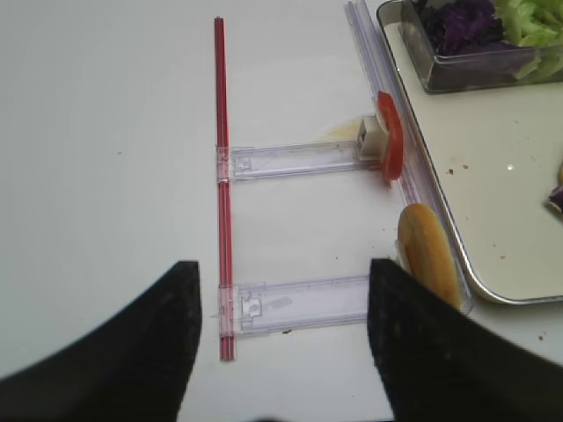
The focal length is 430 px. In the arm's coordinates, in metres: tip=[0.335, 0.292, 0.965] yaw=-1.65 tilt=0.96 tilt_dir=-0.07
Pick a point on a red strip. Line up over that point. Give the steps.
Red strip: pixel (225, 230)
Spot straight below the gripper: (286, 400)
Offset right in the picture ≈ -0.051 m
Offset up in the picture ≈ 0.133 m
Picture right, in the arm's axes = (cos(yaw), sin(yaw)) = (cos(-1.65), sin(-1.65)) = (-0.079, -0.997)
Picture up, in the arm's axes = (-sin(yaw), cos(yaw)) = (0.997, -0.079)
Move = offset right * picture right + offset up * picture up = -0.051 * (-0.079, -0.997) + 0.133 * (0.997, -0.079) = (0.137, 0.040) m
Target = tip + move = (0.335, 0.292) + (0.137, 0.040) = (0.472, 0.332) m
Length of the move = sqrt(0.137^2 + 0.040^2) = 0.143 m
Lined up already (within 0.02 m)? 0.143 >= 0.02, so no
